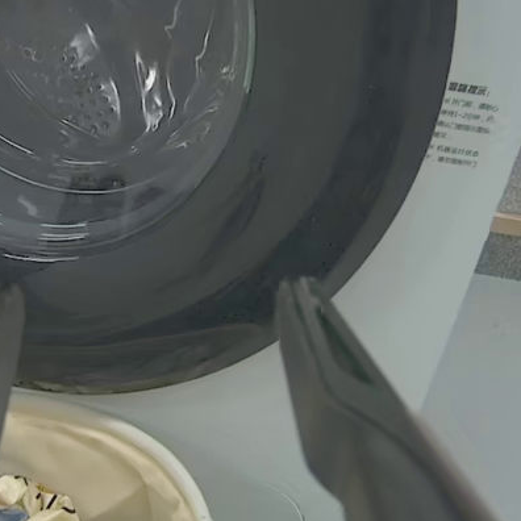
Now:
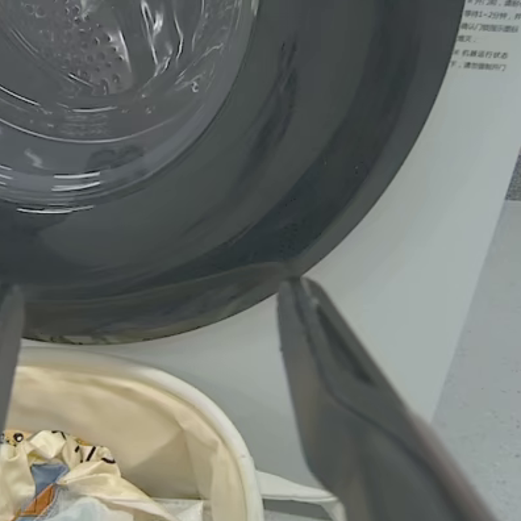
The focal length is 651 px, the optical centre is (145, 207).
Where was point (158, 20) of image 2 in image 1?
[151, 76]
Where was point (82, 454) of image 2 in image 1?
[42, 502]
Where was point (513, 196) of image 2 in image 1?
[481, 270]
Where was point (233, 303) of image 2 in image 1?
[204, 364]
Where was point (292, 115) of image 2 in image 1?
[275, 188]
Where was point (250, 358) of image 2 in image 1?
[216, 418]
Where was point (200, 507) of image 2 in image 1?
out of view
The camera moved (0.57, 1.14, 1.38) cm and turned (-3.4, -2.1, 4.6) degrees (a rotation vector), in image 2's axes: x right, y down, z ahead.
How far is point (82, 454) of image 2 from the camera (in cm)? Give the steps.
Match in image 1: (42, 502)
Lens distortion: small
Corrected for the turn = (42, 502) rotated by (3.4, 2.1, -4.6) degrees = (90, 462)
Shift in x = 90 - 82 = 8 px, too small to triangulate
Estimated depth ≈ 50.1 cm
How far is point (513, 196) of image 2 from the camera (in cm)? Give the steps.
Match in image 1: (481, 270)
Lens distortion: small
Corrected for the turn = (481, 270) rotated by (3.4, 2.1, -4.6) degrees = (513, 204)
Shift in y = 204 - 196 = 8 px, too small to triangulate
Estimated depth ≈ 106.5 cm
